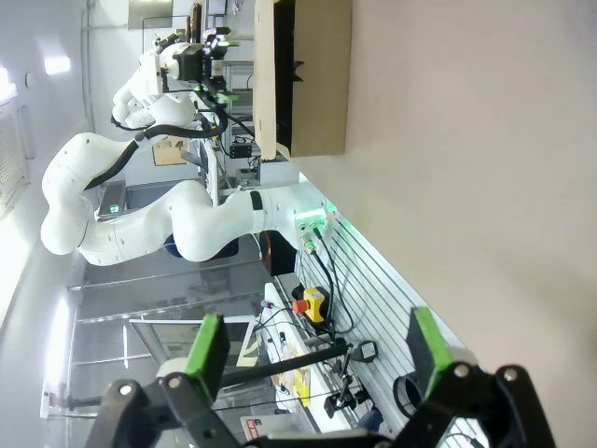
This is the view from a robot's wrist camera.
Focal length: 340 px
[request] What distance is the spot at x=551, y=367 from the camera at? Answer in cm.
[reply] 21.2
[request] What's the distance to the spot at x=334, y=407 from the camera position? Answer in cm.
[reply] 73.9
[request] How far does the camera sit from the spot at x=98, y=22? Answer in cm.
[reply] 372.5
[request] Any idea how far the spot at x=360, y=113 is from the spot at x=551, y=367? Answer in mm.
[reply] 379
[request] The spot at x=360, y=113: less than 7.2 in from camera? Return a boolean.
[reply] False
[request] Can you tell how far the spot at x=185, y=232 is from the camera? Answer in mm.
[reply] 730
